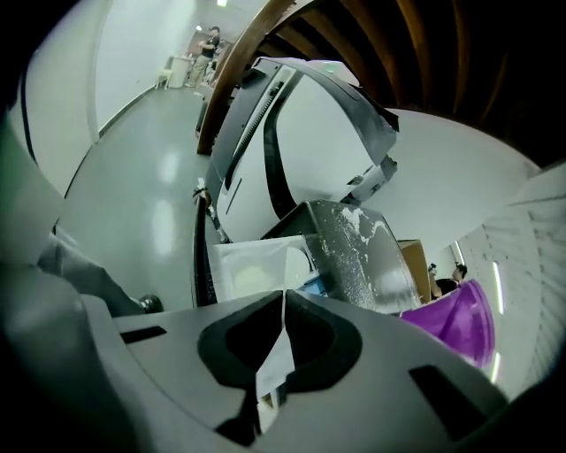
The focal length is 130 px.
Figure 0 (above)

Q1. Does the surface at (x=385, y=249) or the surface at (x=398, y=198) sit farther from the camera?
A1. surface at (x=398, y=198)

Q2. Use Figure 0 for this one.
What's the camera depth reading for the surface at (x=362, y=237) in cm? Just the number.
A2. 23.9

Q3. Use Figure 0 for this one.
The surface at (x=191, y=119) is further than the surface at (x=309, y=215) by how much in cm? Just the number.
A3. 120.6

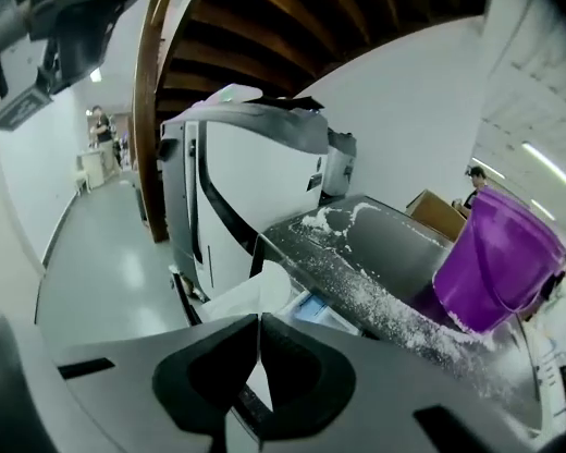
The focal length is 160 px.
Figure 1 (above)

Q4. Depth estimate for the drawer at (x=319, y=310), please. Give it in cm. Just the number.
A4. 21.5

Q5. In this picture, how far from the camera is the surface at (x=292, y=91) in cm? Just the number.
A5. 143.8

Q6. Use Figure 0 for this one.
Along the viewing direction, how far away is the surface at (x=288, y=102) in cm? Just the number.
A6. 31.4

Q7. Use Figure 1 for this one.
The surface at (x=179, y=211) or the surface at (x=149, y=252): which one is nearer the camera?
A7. surface at (x=179, y=211)

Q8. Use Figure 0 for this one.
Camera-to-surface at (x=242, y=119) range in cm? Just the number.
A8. 44.1

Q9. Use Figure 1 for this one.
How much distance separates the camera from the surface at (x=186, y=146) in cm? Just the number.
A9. 47.0

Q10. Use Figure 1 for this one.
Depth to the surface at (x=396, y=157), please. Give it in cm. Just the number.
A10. 116.9

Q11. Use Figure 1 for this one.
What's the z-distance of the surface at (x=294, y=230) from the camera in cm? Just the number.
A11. 27.7

